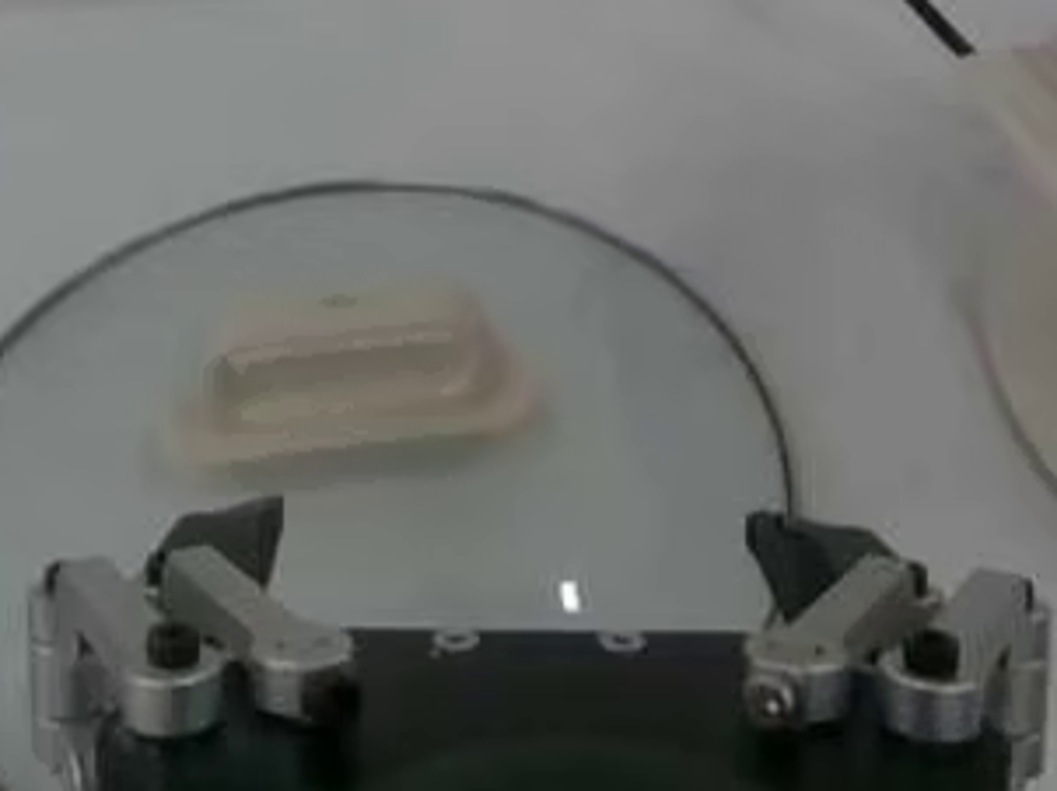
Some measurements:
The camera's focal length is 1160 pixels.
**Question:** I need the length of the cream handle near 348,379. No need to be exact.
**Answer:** 93 mm.

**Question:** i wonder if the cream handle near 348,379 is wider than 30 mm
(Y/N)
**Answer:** Y.

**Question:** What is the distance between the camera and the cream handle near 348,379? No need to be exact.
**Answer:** 344 mm.

